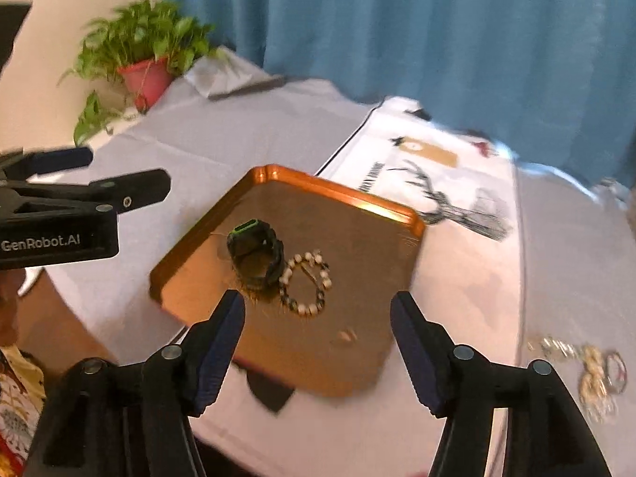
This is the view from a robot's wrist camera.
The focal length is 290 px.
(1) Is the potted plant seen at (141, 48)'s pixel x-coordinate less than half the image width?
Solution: Yes
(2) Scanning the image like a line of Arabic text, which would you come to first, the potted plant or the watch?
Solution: The watch
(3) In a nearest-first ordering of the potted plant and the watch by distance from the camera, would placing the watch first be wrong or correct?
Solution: Correct
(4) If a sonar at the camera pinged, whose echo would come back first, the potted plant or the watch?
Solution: The watch
